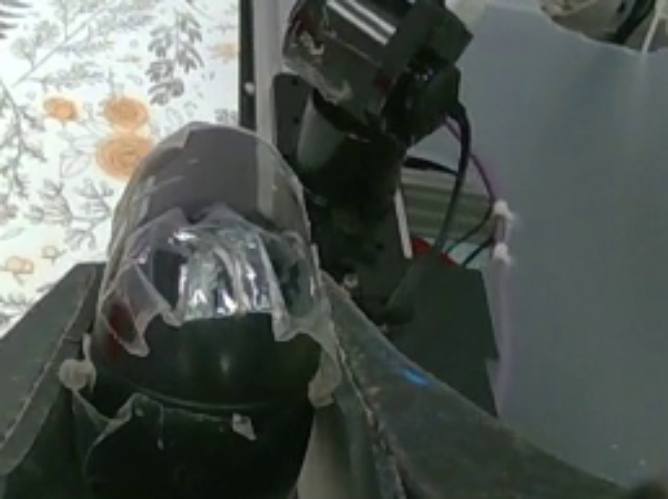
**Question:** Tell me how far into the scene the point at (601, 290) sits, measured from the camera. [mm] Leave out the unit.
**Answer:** 612

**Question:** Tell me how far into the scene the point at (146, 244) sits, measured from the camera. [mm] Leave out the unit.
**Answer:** 108

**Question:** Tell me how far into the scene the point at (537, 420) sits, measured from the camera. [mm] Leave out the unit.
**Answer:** 530

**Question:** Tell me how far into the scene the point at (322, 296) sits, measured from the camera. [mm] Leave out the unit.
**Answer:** 119

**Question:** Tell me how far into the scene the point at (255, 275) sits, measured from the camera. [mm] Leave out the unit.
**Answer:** 106

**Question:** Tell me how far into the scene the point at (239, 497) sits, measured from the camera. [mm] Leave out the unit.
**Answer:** 100

